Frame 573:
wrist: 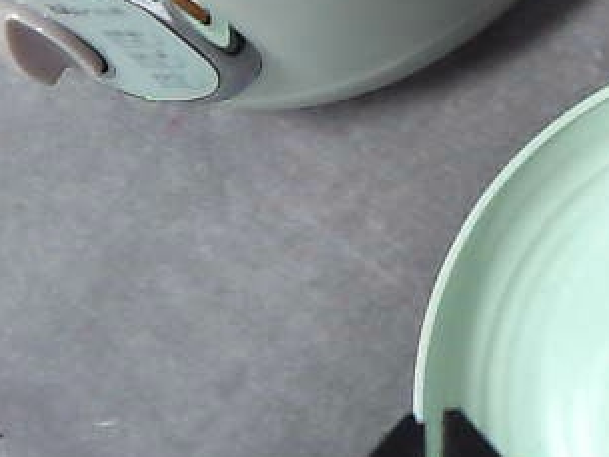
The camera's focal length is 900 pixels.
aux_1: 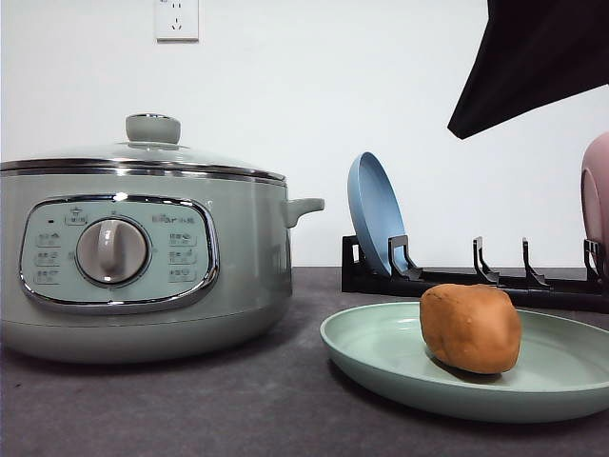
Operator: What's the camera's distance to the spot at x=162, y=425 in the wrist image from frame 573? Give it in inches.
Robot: 13.2 inches
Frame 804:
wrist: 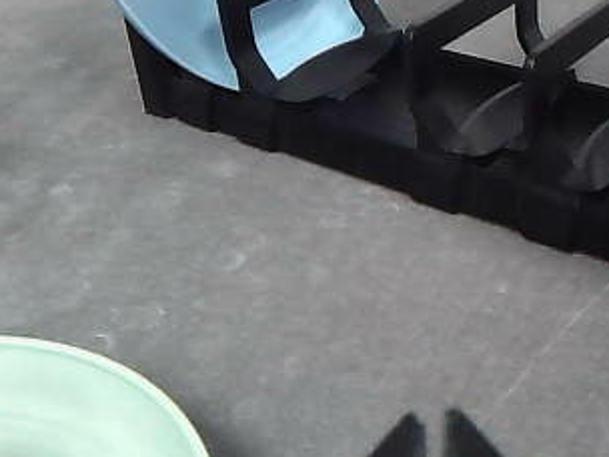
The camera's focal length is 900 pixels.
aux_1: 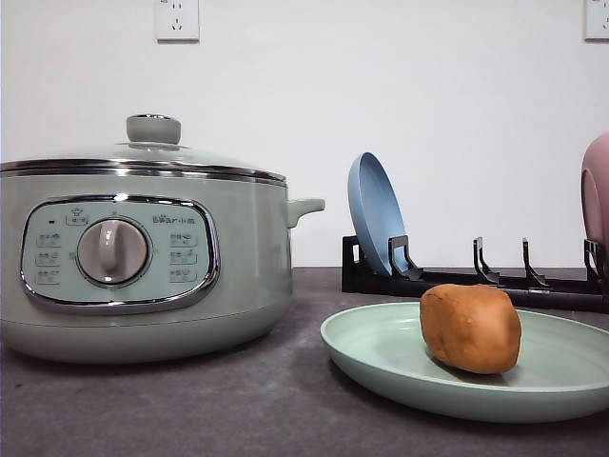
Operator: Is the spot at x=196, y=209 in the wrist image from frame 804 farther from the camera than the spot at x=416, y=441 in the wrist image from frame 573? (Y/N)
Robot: Y
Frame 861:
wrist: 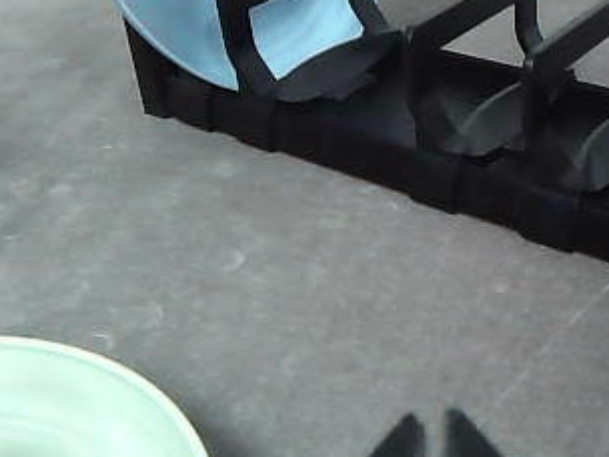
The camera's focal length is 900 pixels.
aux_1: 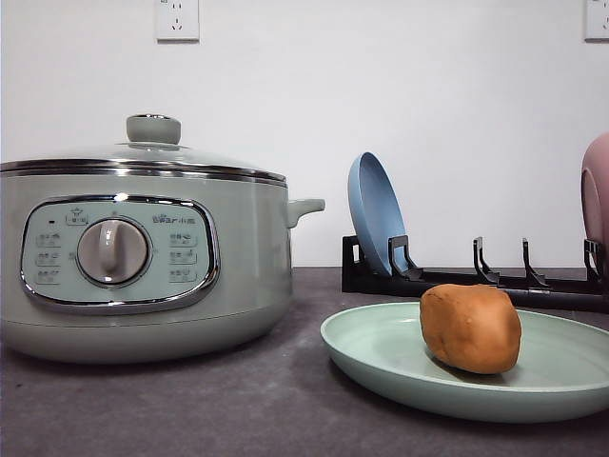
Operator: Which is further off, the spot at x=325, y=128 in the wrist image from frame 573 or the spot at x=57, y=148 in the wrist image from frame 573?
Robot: the spot at x=57, y=148 in the wrist image from frame 573
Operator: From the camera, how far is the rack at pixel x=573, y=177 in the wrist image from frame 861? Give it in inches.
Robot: 13.9 inches
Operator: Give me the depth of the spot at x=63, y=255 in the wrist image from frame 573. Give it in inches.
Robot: 15.1 inches
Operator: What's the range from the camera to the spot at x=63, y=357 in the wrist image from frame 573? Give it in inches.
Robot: 14.5 inches
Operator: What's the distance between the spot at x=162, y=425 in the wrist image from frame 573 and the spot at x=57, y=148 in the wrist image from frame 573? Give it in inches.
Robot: 5.3 inches
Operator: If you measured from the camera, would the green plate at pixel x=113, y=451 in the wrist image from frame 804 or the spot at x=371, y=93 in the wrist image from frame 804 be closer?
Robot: the green plate at pixel x=113, y=451 in the wrist image from frame 804
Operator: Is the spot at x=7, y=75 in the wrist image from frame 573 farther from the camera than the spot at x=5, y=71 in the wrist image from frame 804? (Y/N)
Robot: N
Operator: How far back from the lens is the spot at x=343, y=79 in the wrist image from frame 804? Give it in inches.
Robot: 18.8 inches
